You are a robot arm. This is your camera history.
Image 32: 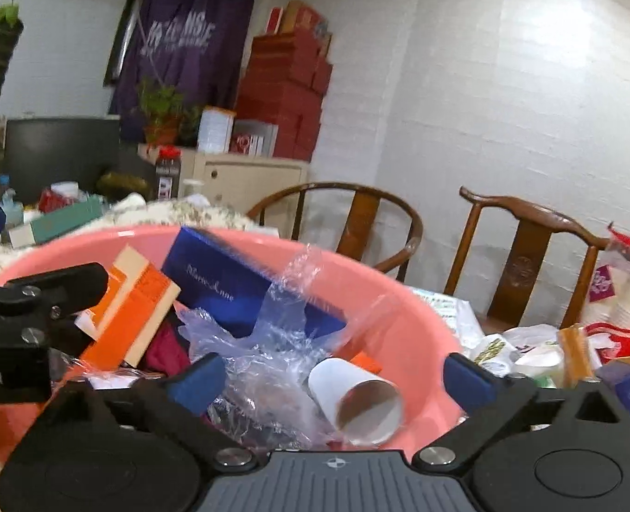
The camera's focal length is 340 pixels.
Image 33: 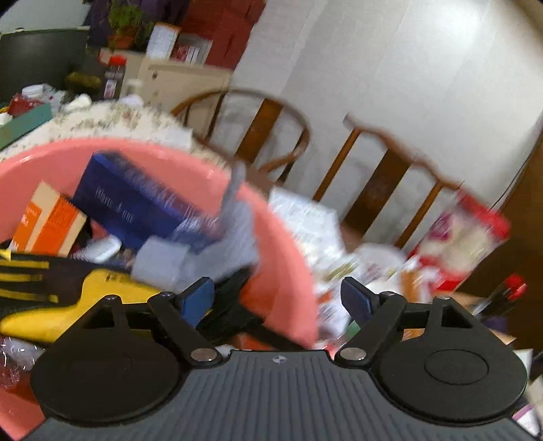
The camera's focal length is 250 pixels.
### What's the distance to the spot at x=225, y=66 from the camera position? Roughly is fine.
About 49 inches.

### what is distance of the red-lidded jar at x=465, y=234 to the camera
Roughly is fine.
About 16 inches.

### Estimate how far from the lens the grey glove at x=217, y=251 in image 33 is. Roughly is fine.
About 8 inches.

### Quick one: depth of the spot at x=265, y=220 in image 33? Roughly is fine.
About 11 inches.

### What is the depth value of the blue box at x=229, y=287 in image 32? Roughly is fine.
About 11 inches.

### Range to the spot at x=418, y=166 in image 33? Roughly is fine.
About 33 inches.

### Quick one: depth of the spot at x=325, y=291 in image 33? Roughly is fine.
About 13 inches.

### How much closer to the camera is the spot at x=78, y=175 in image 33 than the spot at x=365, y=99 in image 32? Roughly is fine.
49 inches.

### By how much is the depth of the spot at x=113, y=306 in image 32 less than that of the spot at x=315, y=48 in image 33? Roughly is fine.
36 inches.

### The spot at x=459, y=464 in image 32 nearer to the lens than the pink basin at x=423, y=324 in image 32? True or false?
True.

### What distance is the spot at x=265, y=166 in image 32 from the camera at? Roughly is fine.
About 53 inches.

